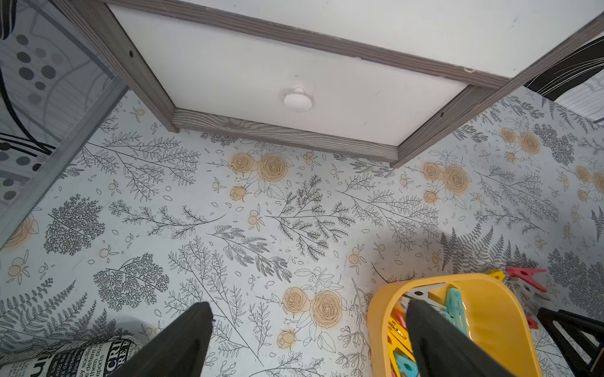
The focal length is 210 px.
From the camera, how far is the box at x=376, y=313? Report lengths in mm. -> Maybe 234 millimeters.
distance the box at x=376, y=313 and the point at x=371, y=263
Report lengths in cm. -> About 5.8 centimeters apart.
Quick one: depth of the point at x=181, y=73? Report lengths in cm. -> The depth is 20.5 centimeters.
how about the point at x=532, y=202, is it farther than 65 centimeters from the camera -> No.
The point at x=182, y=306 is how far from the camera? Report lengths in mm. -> 237 millimeters or so.
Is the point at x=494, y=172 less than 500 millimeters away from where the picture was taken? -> Yes.
